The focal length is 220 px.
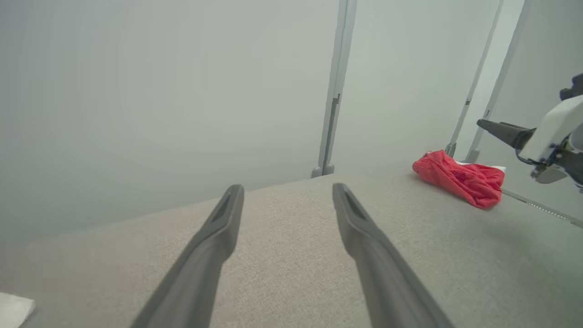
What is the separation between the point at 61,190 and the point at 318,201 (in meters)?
0.561

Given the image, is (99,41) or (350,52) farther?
(350,52)

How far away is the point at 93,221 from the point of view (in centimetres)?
52.4

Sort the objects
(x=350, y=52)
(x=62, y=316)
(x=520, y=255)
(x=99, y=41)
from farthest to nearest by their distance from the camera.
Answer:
(x=350, y=52), (x=99, y=41), (x=520, y=255), (x=62, y=316)

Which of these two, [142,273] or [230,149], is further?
[230,149]

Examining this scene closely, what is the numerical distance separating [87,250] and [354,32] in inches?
31.85

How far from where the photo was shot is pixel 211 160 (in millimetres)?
626

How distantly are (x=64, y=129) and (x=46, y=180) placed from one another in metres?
0.123

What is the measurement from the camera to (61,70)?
0.408m

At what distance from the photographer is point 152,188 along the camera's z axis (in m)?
0.571

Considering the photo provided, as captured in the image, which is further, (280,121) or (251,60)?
(280,121)

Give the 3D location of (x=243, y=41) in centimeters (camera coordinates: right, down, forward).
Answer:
(-11.7, -29.9, 55.8)

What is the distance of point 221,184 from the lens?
0.667 metres

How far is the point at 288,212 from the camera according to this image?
0.333m

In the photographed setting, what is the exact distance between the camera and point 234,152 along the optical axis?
0.651 metres

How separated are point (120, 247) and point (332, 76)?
68.9 centimetres

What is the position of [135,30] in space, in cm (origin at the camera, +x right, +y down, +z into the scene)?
(-31.2, -26.6, 44.5)

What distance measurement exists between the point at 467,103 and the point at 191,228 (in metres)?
1.471

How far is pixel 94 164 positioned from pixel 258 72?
0.443 m

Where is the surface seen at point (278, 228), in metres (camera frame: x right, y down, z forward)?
(-0.017, 0.085, 0.291)

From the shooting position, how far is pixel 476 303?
0.207 metres

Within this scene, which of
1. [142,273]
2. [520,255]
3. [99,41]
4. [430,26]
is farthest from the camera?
[430,26]

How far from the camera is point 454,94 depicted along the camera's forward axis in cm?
111.3
